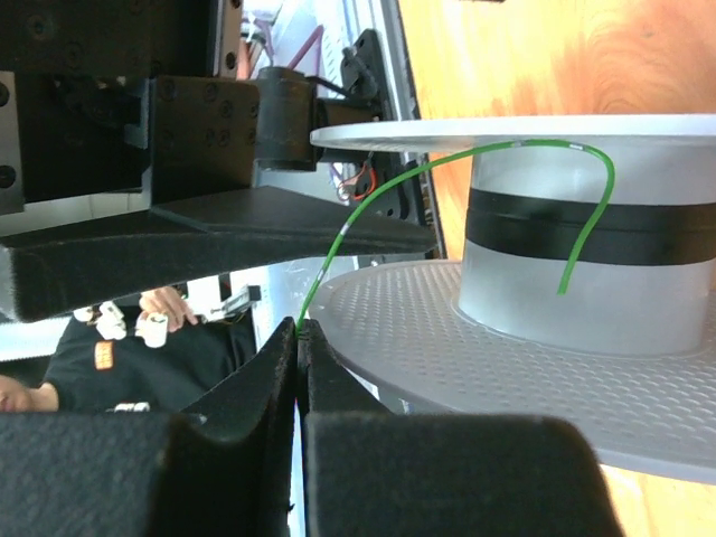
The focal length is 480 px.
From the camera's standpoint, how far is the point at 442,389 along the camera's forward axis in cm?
12.8

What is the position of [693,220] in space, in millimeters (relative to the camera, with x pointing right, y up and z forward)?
(96, 14, 145)

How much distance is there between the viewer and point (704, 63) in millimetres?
235

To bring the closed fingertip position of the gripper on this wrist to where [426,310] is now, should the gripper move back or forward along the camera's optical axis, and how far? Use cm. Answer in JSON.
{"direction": "forward", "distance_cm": 3.0}

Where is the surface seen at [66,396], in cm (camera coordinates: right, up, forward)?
(-68.9, -30.3, 108.5)

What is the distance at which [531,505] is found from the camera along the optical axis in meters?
0.031

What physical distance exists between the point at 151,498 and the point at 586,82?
321mm

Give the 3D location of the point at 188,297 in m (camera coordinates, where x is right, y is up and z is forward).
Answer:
(-0.424, -0.071, 1.175)

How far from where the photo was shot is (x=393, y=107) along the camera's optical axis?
18.24 inches

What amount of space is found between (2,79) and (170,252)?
0.184ft

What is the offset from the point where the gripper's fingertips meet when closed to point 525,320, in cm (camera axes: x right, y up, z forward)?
(7.0, 0.2, 0.9)

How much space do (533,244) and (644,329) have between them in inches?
1.59

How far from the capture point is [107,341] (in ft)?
3.813

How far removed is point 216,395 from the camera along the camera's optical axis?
0.085 meters

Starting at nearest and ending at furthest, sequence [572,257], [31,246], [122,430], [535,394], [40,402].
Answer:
[122,430]
[31,246]
[535,394]
[572,257]
[40,402]

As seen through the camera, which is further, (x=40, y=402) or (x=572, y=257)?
(x=40, y=402)

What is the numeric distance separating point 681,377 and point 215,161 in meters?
0.157

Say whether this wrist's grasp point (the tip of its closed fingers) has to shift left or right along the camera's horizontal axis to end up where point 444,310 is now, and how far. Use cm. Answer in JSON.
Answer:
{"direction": "right", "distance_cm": 4.9}

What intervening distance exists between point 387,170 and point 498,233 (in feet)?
1.034

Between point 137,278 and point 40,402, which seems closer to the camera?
point 137,278

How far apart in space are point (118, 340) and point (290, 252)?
1.197 metres

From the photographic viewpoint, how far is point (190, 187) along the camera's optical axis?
0.160 m

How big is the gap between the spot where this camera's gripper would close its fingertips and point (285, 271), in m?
0.626

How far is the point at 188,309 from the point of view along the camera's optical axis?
1132 mm

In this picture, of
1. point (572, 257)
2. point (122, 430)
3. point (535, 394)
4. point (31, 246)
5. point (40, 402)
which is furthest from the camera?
point (40, 402)

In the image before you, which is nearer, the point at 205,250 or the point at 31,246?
the point at 31,246

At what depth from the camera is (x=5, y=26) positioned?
0.324 feet
